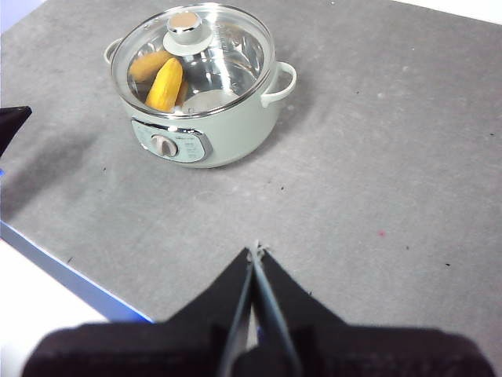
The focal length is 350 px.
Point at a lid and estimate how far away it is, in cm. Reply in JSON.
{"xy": [194, 60], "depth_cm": 58.0}
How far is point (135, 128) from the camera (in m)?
0.520
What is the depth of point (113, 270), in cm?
49.8
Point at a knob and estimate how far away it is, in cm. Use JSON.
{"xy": [165, 145], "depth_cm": 49.2}
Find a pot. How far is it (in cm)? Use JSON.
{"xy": [220, 78], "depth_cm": 61.1}
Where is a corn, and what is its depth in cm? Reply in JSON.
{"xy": [162, 94], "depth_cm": 55.0}
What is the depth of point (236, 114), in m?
0.474
